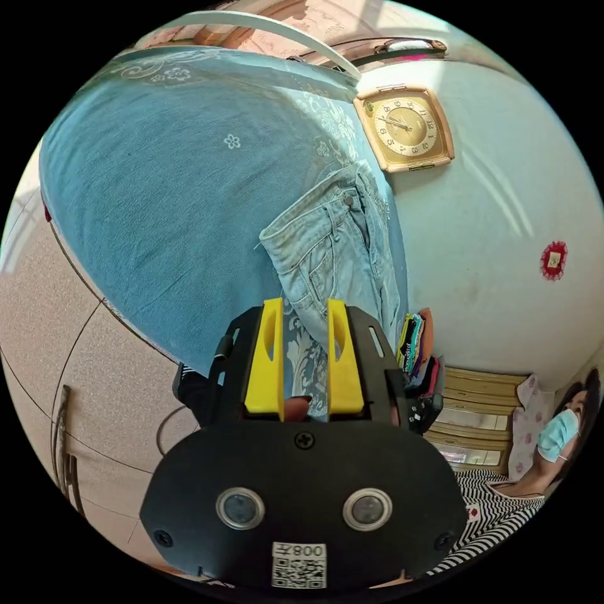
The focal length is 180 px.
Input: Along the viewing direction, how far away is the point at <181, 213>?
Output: ~0.180 metres
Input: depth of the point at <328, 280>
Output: ~0.403 metres
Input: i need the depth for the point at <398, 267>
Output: ~1.142 metres
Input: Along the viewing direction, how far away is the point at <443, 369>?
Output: ~1.644 metres
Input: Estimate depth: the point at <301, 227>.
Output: ~0.334 metres
